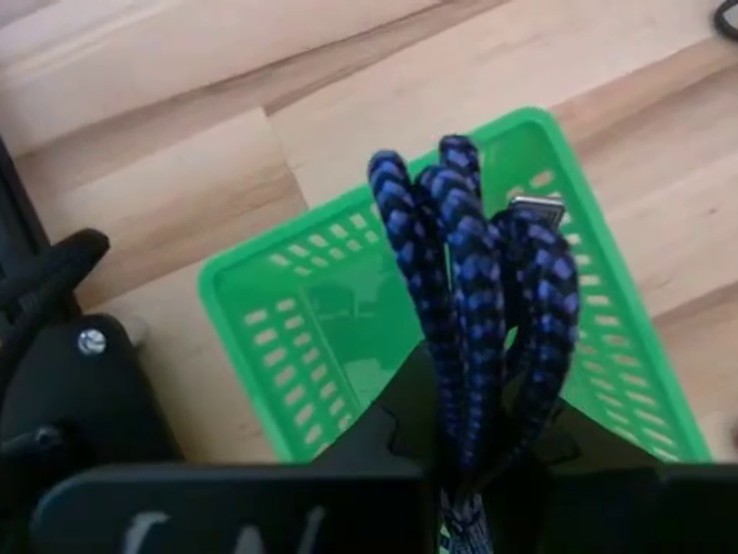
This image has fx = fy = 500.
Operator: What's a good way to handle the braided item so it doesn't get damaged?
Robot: Hold the bundle gently around its middle and avoid bending it sharply near the metal end.
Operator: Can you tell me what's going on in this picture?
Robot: A dark gripper holds a bundled blue and black braided cord above a green plastic basket on a wood-patterned surface.
Operator: What distance separates the spot at pixel (668,23) from the camera (millimeters)?
Robot: 186
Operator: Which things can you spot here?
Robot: A braided cord, a green plastic basket, black gripper parts and a wood-patterned surface.
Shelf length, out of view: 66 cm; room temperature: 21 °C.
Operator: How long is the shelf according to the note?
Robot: 66 cm
